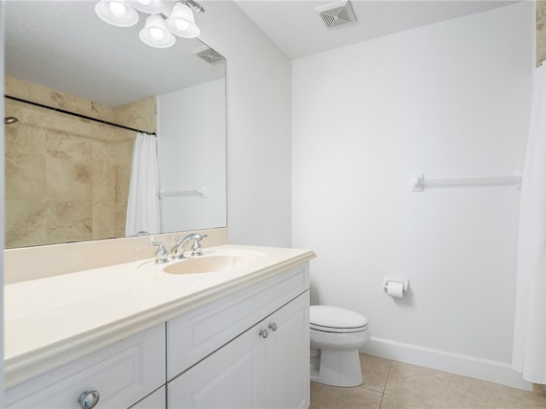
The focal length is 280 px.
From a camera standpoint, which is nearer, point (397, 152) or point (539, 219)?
point (539, 219)

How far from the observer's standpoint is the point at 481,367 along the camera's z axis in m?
1.72

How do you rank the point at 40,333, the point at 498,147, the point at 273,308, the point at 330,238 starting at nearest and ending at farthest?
the point at 40,333 < the point at 273,308 < the point at 498,147 < the point at 330,238

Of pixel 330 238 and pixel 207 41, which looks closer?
pixel 207 41

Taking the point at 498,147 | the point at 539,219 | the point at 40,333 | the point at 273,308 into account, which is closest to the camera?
the point at 40,333

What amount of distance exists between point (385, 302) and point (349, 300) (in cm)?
26

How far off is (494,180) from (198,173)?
178 cm

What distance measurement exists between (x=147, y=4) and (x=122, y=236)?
3.13 ft

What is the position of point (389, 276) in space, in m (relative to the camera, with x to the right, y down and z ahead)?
(0.84, 0.52, 1.98)

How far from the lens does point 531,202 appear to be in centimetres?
139

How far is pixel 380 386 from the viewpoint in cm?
167

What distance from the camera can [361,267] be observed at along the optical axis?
81.9 inches

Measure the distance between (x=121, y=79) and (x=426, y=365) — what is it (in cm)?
243

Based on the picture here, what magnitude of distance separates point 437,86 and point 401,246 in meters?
1.12

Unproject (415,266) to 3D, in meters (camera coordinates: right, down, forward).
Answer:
(0.99, 0.43, 1.91)

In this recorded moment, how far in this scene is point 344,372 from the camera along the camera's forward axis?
5.54 feet

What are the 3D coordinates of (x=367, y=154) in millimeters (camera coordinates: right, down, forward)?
(715, -373, 2064)

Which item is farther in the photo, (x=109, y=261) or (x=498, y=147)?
(x=498, y=147)

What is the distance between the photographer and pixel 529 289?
1.37m

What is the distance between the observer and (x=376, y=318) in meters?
2.03

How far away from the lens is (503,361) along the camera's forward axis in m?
1.67

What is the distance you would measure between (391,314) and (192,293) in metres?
1.75

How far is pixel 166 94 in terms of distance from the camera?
1.38 metres
